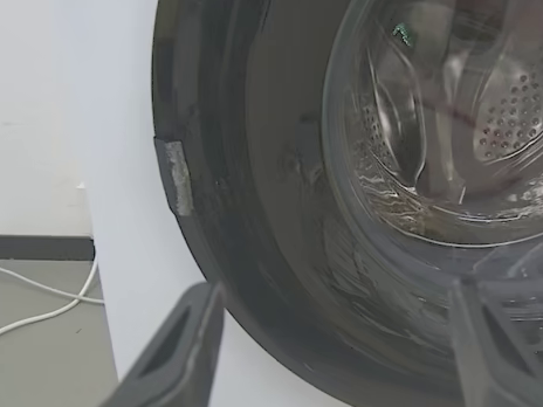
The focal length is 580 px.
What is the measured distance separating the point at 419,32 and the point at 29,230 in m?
1.00

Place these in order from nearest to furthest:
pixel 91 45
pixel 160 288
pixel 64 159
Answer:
pixel 91 45 → pixel 160 288 → pixel 64 159

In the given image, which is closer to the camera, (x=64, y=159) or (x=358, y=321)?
(x=358, y=321)

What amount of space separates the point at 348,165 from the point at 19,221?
3.127ft

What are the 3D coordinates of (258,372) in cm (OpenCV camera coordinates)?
(-1.1, 14.0, 47.0)

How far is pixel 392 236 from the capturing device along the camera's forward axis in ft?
1.38

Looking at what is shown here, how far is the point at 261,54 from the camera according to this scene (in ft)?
1.11

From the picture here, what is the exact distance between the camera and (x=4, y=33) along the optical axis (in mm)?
1001

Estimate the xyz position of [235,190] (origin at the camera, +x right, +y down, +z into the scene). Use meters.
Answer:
(-0.021, -0.008, 0.368)

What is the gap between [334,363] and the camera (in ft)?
1.39

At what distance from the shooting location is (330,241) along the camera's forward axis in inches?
15.65

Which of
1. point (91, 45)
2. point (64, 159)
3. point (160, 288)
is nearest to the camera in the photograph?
point (91, 45)

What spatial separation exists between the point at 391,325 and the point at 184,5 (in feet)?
0.84

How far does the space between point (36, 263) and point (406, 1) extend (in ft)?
3.34

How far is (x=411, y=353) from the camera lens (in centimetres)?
42.3

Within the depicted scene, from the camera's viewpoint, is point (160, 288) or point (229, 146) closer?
point (229, 146)

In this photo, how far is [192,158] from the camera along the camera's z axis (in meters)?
0.35

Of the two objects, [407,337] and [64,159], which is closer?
[407,337]

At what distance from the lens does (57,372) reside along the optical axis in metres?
0.90

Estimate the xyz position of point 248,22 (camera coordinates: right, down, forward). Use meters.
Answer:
(-0.011, -0.098, 0.329)

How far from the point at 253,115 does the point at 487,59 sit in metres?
0.17

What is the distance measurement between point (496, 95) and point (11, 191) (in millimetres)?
988

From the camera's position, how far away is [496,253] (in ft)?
1.44
